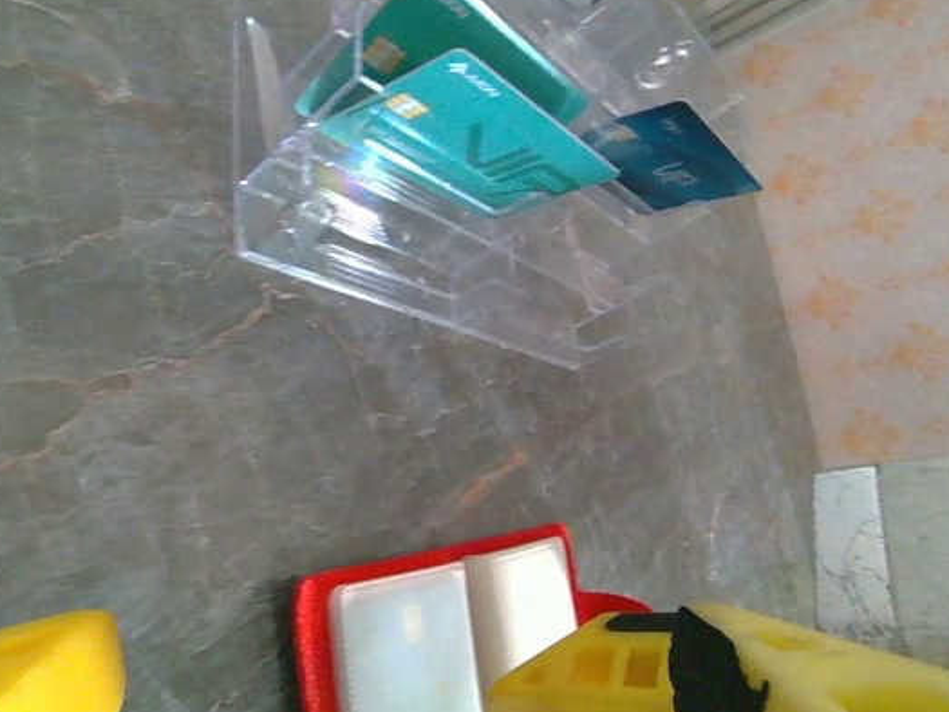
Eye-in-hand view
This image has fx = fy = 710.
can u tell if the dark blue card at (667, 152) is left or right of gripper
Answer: right
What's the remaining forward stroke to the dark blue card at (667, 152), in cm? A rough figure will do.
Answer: 21
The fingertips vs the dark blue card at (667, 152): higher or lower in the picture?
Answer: lower
